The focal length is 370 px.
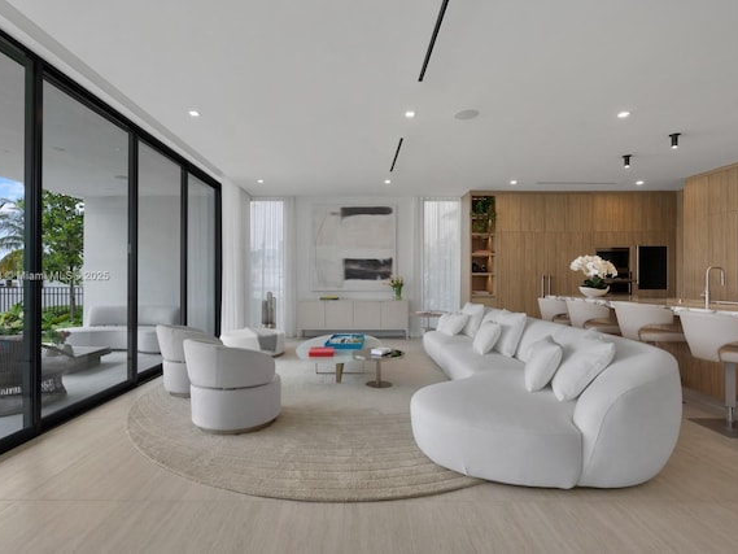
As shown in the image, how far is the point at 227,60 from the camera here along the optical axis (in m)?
2.78

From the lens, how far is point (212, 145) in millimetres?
4621

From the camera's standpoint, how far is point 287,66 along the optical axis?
2876 millimetres

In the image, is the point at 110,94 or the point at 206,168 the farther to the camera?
the point at 206,168

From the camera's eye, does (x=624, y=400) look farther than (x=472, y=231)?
No

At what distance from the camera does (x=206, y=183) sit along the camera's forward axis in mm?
5957

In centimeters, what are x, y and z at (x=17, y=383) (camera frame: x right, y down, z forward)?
(-253, 77, 261)

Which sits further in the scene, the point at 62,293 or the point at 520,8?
the point at 62,293

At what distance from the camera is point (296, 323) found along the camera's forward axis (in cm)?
730

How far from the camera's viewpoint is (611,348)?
2401 millimetres

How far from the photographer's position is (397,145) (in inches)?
182

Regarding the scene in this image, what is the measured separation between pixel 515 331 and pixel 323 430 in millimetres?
2179

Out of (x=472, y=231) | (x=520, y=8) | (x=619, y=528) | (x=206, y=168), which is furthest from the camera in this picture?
(x=472, y=231)

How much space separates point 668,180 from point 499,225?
8.81 feet

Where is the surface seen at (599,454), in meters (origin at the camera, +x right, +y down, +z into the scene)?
(1.23, 0.95, 2.04)

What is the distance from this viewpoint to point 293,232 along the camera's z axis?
7.43m

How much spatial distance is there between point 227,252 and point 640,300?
6.02m

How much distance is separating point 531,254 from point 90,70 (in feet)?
21.8

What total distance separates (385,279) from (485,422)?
5440mm

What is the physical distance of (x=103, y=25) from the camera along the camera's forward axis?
2.37 m

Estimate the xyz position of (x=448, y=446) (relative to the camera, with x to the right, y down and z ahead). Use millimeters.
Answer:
(463, 999, 2207)

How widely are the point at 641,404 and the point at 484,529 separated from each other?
107 centimetres

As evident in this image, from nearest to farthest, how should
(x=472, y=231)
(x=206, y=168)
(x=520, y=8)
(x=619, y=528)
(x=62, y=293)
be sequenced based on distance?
(x=619, y=528) → (x=520, y=8) → (x=62, y=293) → (x=206, y=168) → (x=472, y=231)
